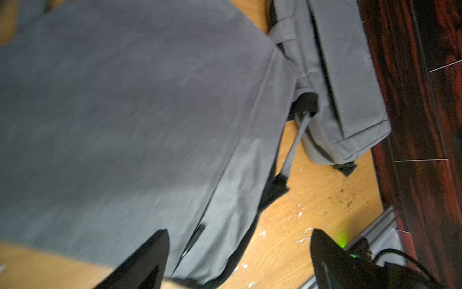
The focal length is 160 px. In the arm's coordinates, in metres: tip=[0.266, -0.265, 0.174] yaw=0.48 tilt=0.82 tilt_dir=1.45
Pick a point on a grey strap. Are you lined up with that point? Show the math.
Grey strap: pixel (308, 118)
Where the gripper would land if lowered straight down: (185, 206)
Error right in the picture ≈ 0.204 m
Error up in the picture ≈ 0.121 m
Picture right, in the arm's axes = (cos(yaw), sin(yaw)) = (cos(0.48), sin(0.48)) = (0.887, 0.462)
Picture up, in the arm's axes = (-sin(yaw), cos(yaw)) = (-0.462, 0.887)
Move = error right * picture right + error up * picture up = 0.204 * (0.887, 0.462) + 0.121 * (-0.462, 0.887) = (0.125, 0.202) m
Goal = tip + move = (0.266, -0.265) + (0.125, 0.202) = (0.391, -0.063) m
Distance to move = sqrt(0.125^2 + 0.202^2) = 0.238 m
Lined up (within 0.02 m)? 0.238 >= 0.02, so no
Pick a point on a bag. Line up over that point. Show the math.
Bag: pixel (316, 31)
Where the gripper would land if lowered straight down: (185, 206)
Error right in the picture ≈ 0.252 m
Error up in the picture ≈ 0.307 m
Picture right, in the arm's axes = (cos(yaw), sin(yaw)) = (cos(0.48), sin(0.48)) = (0.887, 0.462)
Picture up, in the arm's axes = (-sin(yaw), cos(yaw)) = (-0.462, 0.887)
Move = error right * picture right + error up * picture up = 0.252 * (0.887, 0.462) + 0.307 * (-0.462, 0.887) = (0.082, 0.389) m
Goal = tip + move = (0.266, -0.265) + (0.082, 0.389) = (0.348, 0.124) m
Distance to move = sqrt(0.082^2 + 0.389^2) = 0.398 m
Lined up already (within 0.02 m)? 0.398 >= 0.02, so no
